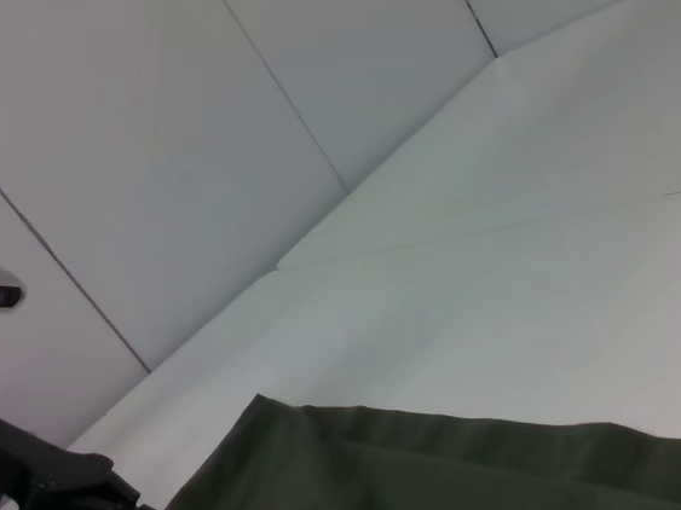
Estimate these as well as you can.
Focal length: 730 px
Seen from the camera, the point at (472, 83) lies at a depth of 118.2 cm.
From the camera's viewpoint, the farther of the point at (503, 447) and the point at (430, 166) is the point at (430, 166).
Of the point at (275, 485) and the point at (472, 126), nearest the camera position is the point at (275, 485).
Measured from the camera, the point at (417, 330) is 54.8 cm away.
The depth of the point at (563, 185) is 62.6 cm.
